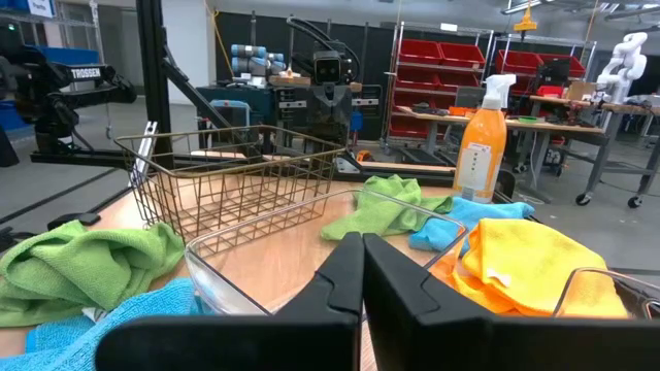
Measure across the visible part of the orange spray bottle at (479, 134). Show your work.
Actual size: about 7.3 cm
Edge pixels: (464, 131), (505, 140)
Apparent size = sqrt((505 - 464)^2 + (140 - 131)^2) = 42 px
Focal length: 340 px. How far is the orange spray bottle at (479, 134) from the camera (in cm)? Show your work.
Depth = focal length * actual size / apparent size = 340 * 7.3 / 42 = 59.1 cm
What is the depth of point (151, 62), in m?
0.660
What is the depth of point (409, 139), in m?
4.511
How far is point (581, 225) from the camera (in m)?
2.675
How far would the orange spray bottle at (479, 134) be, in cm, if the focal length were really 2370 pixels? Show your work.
Depth = focal length * actual size / apparent size = 2370 * 7.3 / 42 = 411.9 cm
